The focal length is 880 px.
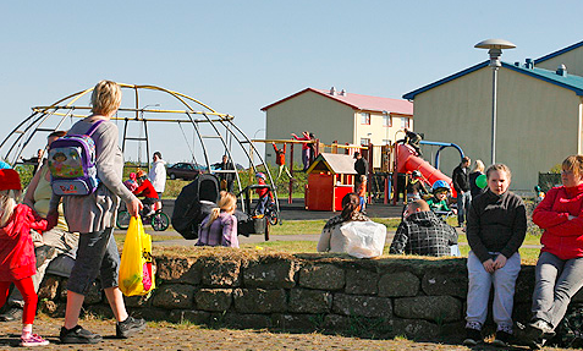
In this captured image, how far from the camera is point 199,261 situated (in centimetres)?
759

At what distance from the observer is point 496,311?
6757 mm

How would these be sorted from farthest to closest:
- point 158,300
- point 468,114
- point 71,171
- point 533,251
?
point 468,114 → point 533,251 → point 158,300 → point 71,171

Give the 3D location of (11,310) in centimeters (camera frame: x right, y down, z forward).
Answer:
(-239, 115, 758)

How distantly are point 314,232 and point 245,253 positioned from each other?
1024cm

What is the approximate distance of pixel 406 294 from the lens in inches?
281

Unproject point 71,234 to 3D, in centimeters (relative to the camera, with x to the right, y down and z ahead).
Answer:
(-194, 52, 781)

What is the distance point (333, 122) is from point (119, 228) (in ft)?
172

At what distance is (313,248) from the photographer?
12.5m

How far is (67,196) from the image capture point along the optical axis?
21.2 feet

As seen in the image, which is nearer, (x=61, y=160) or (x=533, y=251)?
(x=61, y=160)

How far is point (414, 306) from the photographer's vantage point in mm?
7094

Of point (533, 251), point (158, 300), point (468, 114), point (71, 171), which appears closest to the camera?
point (71, 171)

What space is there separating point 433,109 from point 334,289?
41175 millimetres

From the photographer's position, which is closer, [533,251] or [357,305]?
[357,305]

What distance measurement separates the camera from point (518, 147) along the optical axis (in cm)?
4350

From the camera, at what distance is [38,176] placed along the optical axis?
7036 millimetres

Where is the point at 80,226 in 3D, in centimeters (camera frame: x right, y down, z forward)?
(-153, 37, 640)

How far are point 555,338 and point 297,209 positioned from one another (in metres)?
21.0

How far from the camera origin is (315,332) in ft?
23.7

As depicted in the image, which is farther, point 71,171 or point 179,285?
point 179,285

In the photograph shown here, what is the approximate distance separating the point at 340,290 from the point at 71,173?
2.40 meters

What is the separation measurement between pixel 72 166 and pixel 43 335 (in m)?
1.46
